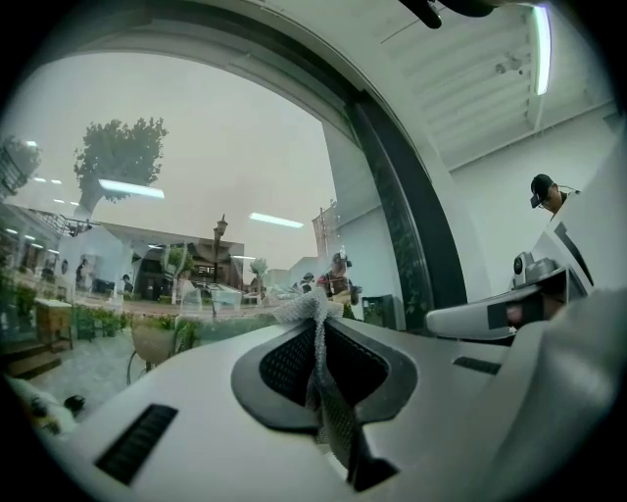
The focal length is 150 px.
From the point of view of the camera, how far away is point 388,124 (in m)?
0.616

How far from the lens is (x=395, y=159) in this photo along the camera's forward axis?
23.08 inches

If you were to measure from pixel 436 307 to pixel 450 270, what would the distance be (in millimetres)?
135

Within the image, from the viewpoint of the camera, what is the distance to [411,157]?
52.3 cm

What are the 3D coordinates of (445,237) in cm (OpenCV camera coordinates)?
(45.0, -4.1, 41.6)

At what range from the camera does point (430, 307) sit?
42.0 centimetres

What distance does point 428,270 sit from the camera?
44.9 centimetres

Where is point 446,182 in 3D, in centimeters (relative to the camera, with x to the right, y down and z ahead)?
(127.2, -64.9, 108.8)

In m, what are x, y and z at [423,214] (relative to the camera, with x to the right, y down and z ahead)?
(0.412, -0.135, 0.483)

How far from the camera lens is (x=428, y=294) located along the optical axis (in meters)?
0.435

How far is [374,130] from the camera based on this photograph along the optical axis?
2.244 ft

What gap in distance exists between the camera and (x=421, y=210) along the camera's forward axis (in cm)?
49.0

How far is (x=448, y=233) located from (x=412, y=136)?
1408mm

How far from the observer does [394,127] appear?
0.590 metres
